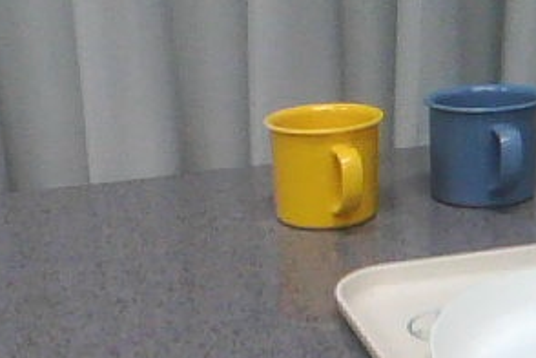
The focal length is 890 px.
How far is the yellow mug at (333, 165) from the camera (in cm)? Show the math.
True span ≈ 6.7 cm
Opposite edges: (274, 165), (378, 165)
Apparent span = 378 - 274 = 104 px
Distance from the camera = focal length * true span / apparent span = 890 * 6.7 / 104 = 57.3 cm
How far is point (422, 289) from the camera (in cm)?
48.0
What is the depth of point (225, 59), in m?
0.735
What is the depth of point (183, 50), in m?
0.727
